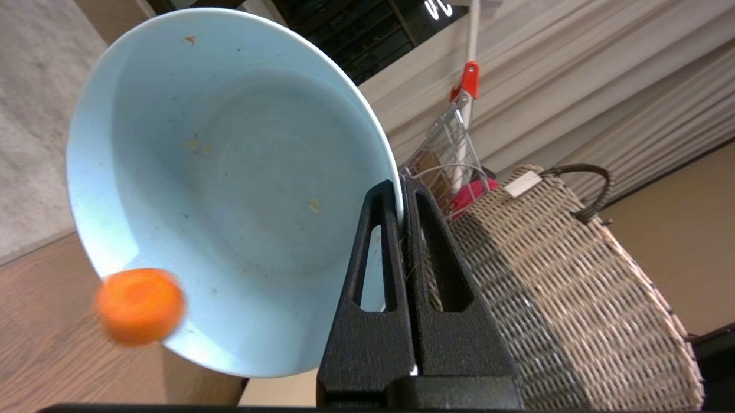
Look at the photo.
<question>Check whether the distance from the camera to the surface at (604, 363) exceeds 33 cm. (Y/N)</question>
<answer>Y</answer>
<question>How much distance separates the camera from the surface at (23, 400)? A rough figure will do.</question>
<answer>approximately 59 cm</answer>
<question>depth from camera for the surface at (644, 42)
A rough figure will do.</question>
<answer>approximately 140 cm</answer>
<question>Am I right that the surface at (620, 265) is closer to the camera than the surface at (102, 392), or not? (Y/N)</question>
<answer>Y</answer>
